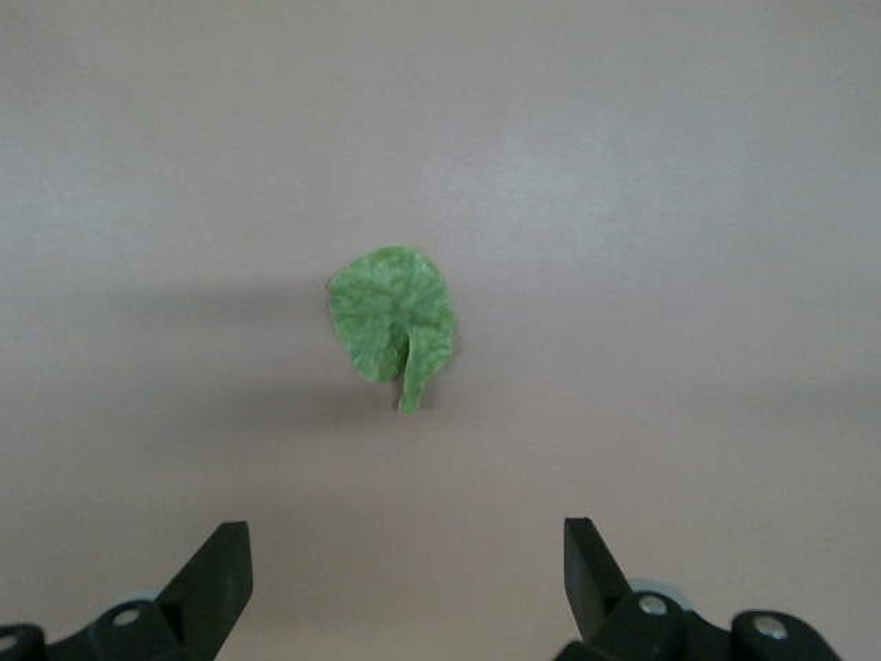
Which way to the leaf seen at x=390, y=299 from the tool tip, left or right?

Left

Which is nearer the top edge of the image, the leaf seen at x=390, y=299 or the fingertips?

The leaf seen at x=390, y=299

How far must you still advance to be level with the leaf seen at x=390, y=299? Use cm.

28.6 centimetres

